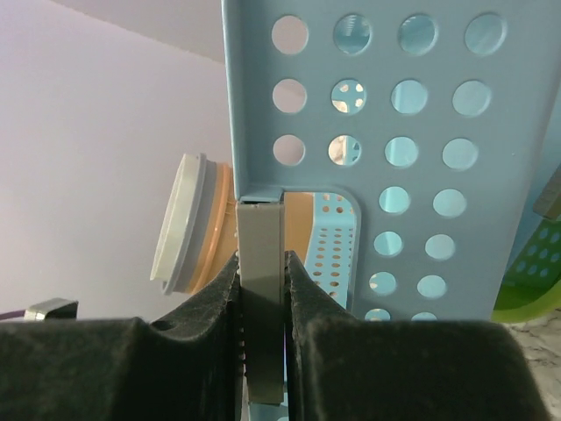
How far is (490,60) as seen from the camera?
0.323ft

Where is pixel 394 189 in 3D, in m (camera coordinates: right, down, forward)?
(0.037, -0.008, 0.115)

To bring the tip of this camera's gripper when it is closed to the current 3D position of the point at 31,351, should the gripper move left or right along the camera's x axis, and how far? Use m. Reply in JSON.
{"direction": "left", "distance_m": 0.018}

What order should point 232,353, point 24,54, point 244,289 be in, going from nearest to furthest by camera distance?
point 232,353
point 244,289
point 24,54

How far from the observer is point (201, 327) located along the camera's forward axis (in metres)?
0.069

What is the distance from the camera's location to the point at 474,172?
0.110 metres

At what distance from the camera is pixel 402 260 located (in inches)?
4.82

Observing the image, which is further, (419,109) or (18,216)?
(18,216)

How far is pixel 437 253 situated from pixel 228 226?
15.75 inches

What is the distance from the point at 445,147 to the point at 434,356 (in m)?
0.092

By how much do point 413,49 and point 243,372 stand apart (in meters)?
0.110

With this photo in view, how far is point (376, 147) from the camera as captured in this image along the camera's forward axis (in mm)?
107

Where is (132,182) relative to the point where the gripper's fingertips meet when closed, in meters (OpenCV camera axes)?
(-0.327, -0.086, 0.608)

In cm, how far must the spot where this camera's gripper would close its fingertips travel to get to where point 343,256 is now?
19.1

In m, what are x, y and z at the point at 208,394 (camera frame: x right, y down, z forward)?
(-0.014, 0.033, 0.063)

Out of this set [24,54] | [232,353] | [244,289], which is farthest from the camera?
[24,54]

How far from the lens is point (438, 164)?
4.26 inches

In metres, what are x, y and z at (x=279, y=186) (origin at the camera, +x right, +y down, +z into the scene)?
(-0.001, -0.008, 0.108)

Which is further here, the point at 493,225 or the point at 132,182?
the point at 132,182

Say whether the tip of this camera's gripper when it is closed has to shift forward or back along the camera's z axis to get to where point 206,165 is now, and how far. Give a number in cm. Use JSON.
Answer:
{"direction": "forward", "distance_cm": 37.4}

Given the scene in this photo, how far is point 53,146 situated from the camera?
0.700 metres

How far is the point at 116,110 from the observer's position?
2.432 feet

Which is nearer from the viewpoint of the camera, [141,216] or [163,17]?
[163,17]

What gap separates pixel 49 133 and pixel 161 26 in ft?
1.058

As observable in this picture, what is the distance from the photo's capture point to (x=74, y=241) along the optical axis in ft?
2.361

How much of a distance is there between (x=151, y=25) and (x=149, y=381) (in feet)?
2.775

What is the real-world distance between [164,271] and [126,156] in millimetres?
369
